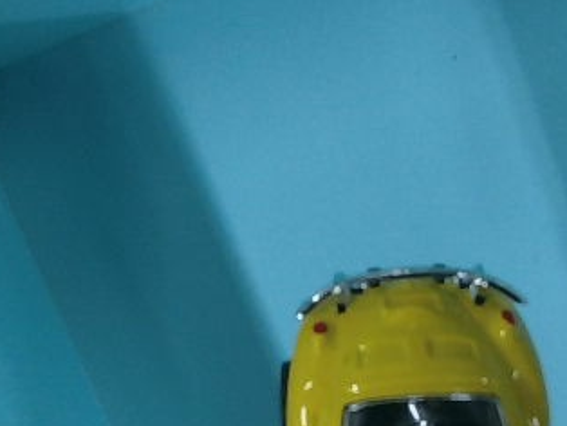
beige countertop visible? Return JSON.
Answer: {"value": false}
